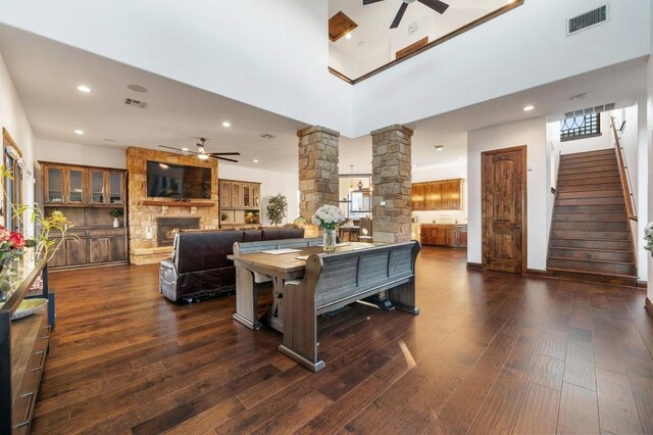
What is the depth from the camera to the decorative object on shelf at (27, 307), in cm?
177.1
